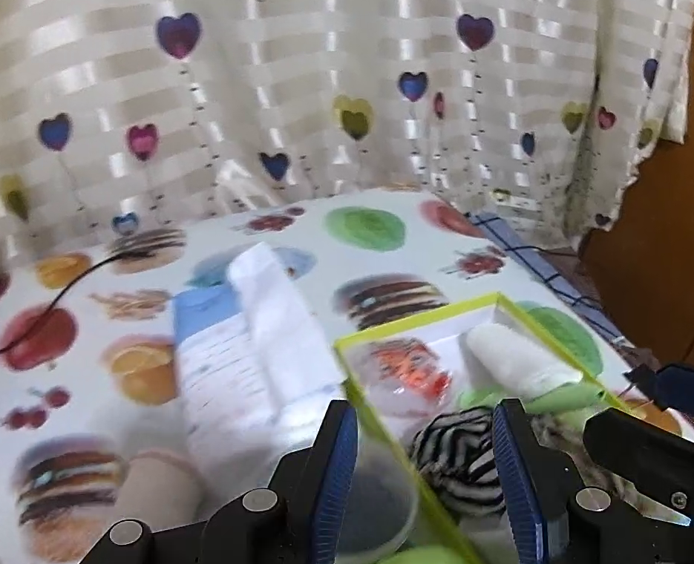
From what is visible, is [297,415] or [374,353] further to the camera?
[374,353]

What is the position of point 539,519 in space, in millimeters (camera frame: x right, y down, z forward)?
(33, 42, 68)

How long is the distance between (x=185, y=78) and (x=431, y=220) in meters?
0.382

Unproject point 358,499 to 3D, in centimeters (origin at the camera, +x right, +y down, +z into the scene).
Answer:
(0.2, 10.0, 19.5)

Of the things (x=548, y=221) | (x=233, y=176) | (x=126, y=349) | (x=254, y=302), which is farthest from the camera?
(x=548, y=221)

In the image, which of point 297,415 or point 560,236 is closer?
point 297,415

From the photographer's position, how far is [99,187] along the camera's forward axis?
1.722 ft

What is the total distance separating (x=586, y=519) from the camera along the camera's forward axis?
2.50 inches

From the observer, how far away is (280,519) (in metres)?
0.075

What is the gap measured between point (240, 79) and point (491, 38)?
411 mm

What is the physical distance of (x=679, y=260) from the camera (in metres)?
0.821

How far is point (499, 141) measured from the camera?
781mm

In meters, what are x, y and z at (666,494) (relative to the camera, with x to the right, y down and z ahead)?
(0.081, 0.056, 0.088)

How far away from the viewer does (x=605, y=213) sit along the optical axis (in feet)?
2.927

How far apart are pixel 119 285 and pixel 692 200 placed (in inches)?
40.71

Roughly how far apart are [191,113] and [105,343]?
1.169 ft

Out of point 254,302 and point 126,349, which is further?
point 126,349

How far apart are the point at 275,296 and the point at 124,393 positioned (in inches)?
5.99

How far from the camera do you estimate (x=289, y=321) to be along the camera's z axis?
0.257 metres

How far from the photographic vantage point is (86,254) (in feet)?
1.530

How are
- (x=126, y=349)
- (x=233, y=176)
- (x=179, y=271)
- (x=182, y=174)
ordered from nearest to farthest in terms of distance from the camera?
(x=126, y=349) → (x=179, y=271) → (x=182, y=174) → (x=233, y=176)

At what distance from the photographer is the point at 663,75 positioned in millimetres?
686

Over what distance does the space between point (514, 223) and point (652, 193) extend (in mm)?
346
